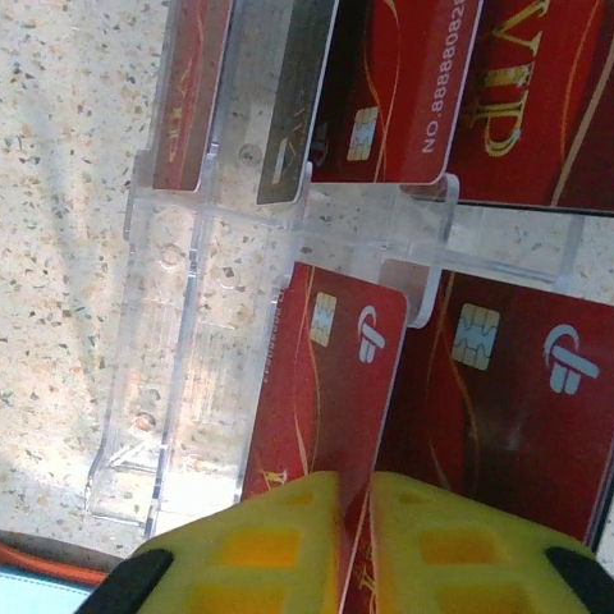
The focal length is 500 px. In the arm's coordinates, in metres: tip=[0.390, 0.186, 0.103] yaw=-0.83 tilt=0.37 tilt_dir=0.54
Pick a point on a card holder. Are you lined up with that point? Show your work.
Card holder: at (184, 326)
Spot straight below the gripper: (334, 381)
Error right in the image ≈ -0.053 m
Error up in the image ≈ 0.022 m
Image right, in the arm's axes = (cos(yaw), sin(yaw)) = (cos(-0.83), sin(-0.83)) = (0.675, -0.738)
Image up, in the arm's axes = (-sin(yaw), cos(yaw)) = (0.738, 0.675)
Move = error right * image right + error up * image up = -0.053 * (0.675, -0.738) + 0.022 * (0.738, 0.675) = (-0.020, 0.054) m
Target = tip + move = (0.390, 0.186) + (-0.020, 0.054) = (0.370, 0.240) m
Length of the move = sqrt((-0.020)^2 + 0.054^2) = 0.058 m
Lined up (within 0.02 m)? 0.058 >= 0.02, so no
